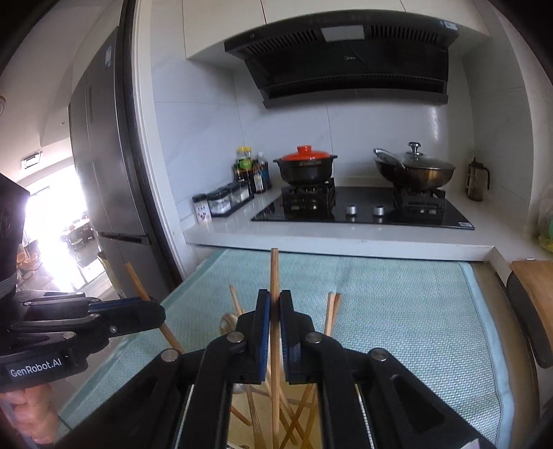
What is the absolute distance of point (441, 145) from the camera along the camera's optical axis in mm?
704

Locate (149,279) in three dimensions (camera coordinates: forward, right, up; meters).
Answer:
(0.954, -0.644, -0.209)

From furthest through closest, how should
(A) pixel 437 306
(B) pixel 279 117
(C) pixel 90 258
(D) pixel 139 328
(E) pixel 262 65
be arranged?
(C) pixel 90 258
(B) pixel 279 117
(E) pixel 262 65
(A) pixel 437 306
(D) pixel 139 328

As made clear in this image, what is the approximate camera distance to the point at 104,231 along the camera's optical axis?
3.361 ft

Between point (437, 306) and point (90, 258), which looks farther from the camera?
point (90, 258)

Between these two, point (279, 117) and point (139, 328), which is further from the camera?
point (279, 117)

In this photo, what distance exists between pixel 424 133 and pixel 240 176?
3.088ft

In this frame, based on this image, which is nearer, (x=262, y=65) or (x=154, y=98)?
(x=154, y=98)

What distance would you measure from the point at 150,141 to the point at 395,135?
1.021 metres

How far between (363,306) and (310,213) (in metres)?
0.389

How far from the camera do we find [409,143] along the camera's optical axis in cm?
59.0

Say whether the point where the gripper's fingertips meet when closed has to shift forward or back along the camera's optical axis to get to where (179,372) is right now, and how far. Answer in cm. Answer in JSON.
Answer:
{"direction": "back", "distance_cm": 7.2}

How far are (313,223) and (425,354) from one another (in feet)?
1.538

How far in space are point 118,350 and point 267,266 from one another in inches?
17.27

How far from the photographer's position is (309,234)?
0.574 meters

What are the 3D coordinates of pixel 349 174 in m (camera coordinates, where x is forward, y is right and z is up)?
(0.972, 0.376, 0.319)

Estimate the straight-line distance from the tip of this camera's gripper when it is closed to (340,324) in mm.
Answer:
283

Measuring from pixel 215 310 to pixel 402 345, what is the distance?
1.261 feet

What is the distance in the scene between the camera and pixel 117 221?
87.3 cm

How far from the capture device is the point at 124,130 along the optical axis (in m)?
0.558

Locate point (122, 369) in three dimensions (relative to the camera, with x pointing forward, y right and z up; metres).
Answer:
(0.286, -0.305, -0.264)

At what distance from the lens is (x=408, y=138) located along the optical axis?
76.9cm

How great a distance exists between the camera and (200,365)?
0.060 meters

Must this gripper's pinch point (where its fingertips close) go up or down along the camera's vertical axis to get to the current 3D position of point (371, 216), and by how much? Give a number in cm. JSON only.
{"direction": "up", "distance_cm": 10.5}

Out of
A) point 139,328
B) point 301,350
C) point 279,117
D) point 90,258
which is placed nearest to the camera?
point 301,350

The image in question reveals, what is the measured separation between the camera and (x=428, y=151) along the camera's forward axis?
74.9 cm

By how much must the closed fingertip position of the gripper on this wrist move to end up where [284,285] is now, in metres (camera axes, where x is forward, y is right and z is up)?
(0.353, 0.025, -0.072)
